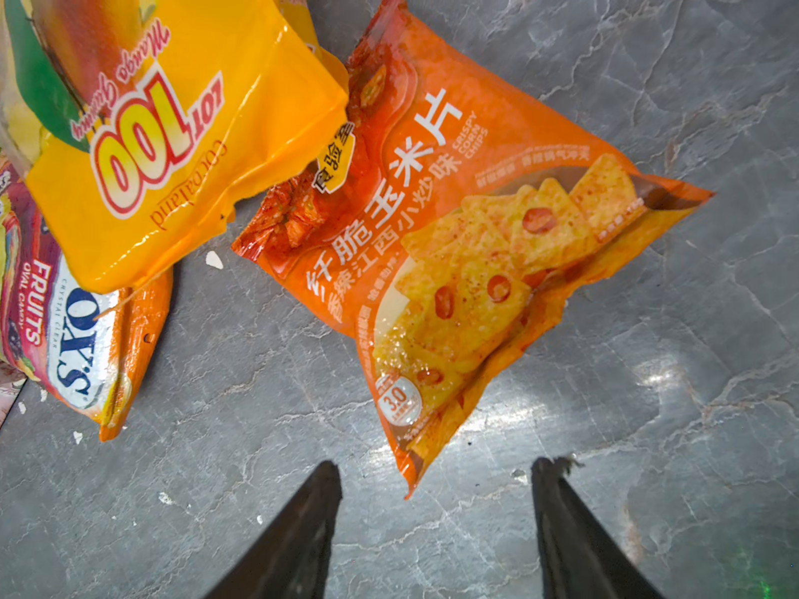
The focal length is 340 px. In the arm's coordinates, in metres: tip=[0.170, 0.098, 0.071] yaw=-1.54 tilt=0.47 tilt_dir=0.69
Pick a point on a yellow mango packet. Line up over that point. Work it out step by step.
Yellow mango packet: at (163, 145)
Where the gripper would land: (448, 444)
Gap right in the picture ≈ -0.105 m
Gap up in the picture ≈ 0.096 m
Picture right, in the arm's axes = (cos(yaw), sin(yaw)) = (cos(-1.54), sin(-1.54)) = (0.031, -1.000)
Picture up, in the arm's axes = (-sin(yaw), cos(yaw)) = (1.000, 0.031)
Move = gap right × picture right + gap up × picture up = -0.105 × (0.031, -1.000) + 0.096 × (1.000, 0.031) = (0.093, 0.108) m
Target = tip + move = (0.170, 0.098) + (0.093, 0.108) = (0.263, 0.206) m
Length of the move = √(0.093² + 0.108²) = 0.143 m
Lined up before the move (within 0.02 m)? 0.143 ≥ 0.02, so no
